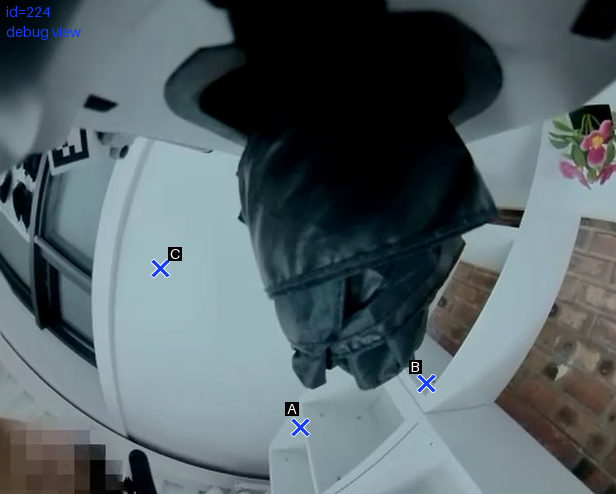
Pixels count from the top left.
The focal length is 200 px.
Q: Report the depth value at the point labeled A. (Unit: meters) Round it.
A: 0.50
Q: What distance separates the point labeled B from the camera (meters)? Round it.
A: 0.21
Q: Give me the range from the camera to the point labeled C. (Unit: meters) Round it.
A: 0.57
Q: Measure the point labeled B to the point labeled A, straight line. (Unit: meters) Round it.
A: 0.52
